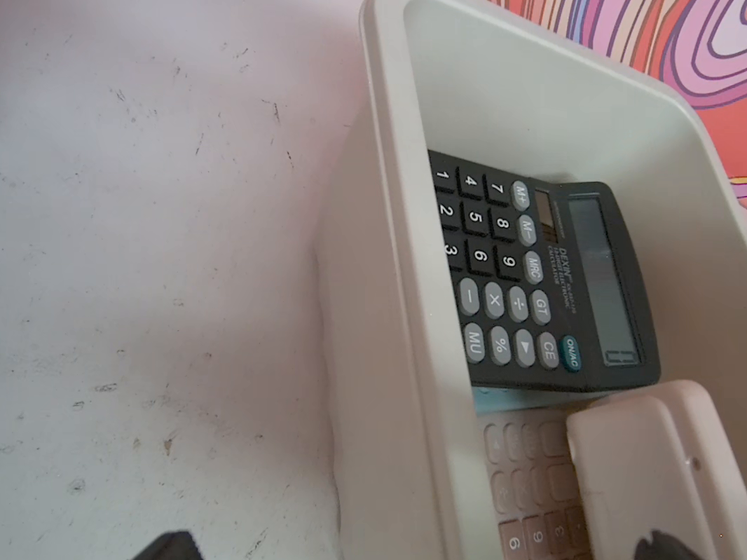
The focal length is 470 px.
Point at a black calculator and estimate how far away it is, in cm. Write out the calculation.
Location: (547, 280)
Edge pixels: (528, 178), (567, 391)
Size in the image = √((567 − 528)² + (391 − 178)²) = 217 px
Actual size ≈ 11.6 cm
Depth = focal length × actual size / size in the image = 470 × 11.6 / 217 = 25.1 cm
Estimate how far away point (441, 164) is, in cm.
24.5
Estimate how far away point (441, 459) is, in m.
0.115
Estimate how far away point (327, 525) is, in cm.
23.1
